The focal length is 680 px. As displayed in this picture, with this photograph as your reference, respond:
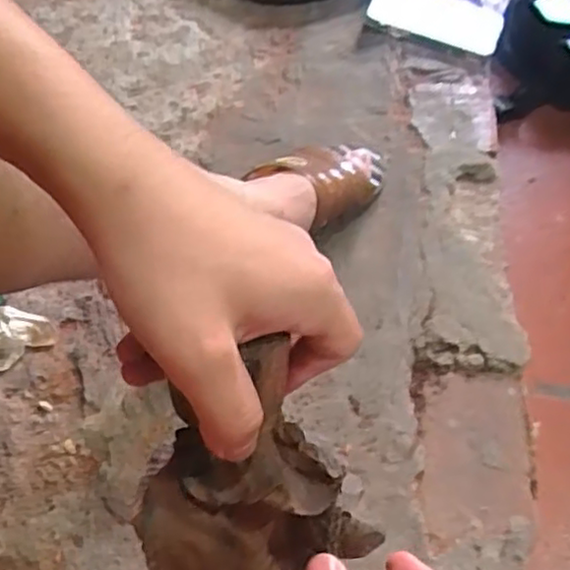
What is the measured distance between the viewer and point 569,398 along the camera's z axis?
73.3 centimetres

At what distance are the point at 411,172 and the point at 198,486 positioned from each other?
52.1 cm

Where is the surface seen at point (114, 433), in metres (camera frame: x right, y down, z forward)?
(-0.157, 0.138, 0.591)

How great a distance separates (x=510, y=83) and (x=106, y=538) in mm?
688

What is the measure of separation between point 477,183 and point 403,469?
0.31m

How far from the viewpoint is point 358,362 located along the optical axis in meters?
0.63

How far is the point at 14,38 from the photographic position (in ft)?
0.74

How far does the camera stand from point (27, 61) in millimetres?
224

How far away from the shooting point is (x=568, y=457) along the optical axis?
69.7 centimetres

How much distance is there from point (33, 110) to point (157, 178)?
0.05 metres

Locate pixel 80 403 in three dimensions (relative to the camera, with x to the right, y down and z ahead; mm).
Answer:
(-194, 112, 606)

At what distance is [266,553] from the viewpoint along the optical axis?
302mm

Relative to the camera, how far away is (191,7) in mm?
879

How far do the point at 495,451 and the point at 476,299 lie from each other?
0.469 ft

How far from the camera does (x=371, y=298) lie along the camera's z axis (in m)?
0.67

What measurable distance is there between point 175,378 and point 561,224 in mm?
695

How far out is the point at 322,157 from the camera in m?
0.69

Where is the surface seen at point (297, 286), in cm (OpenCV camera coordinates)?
(0.2, 0.3, 25.4)
